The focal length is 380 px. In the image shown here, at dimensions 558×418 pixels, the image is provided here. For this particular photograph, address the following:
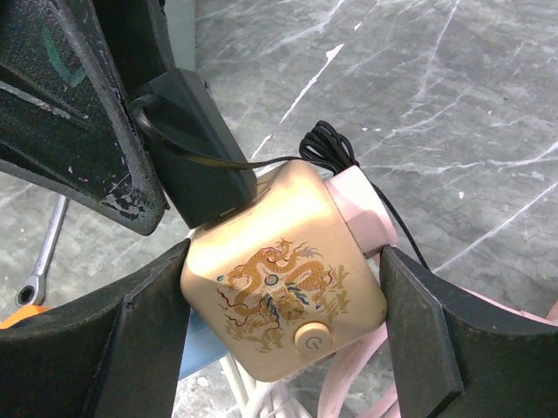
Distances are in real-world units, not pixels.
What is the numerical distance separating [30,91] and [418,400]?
141 millimetres

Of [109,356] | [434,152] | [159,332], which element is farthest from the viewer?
[434,152]

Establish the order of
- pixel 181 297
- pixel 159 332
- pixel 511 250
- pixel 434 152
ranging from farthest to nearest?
pixel 434 152, pixel 511 250, pixel 181 297, pixel 159 332

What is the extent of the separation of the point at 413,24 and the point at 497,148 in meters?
0.146

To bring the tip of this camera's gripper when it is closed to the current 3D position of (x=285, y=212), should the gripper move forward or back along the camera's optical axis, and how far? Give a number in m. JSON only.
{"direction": "back", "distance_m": 0.033}

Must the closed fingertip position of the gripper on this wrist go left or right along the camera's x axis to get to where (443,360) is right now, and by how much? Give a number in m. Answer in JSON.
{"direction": "right", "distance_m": 0.031}

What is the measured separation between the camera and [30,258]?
35.3 centimetres

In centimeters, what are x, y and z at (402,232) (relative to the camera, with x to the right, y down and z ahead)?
(8.9, 1.7, 26.7)

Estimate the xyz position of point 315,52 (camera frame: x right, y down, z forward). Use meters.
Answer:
(0.035, -0.148, 0.355)

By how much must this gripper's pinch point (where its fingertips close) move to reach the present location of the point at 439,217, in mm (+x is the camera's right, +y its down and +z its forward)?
(110, -12, 114)

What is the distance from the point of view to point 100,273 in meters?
0.325

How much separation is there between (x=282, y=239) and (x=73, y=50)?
0.079 meters

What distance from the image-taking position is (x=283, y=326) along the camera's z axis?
0.124 m

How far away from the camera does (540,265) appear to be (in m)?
0.233

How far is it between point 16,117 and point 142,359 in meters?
0.082

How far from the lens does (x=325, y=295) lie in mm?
120

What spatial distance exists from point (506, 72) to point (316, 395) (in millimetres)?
286

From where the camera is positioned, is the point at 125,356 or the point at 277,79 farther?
the point at 277,79

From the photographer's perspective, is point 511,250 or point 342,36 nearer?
point 511,250

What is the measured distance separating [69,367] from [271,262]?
0.061m

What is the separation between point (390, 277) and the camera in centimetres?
12.8

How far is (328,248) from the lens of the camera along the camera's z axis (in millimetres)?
115

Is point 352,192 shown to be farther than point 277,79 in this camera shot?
No

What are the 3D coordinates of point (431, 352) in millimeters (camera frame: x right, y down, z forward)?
(37, 35, 89)

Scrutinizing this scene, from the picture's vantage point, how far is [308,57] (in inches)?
13.96

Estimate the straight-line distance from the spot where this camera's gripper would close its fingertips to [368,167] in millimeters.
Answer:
166

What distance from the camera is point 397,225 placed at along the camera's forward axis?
27.0cm
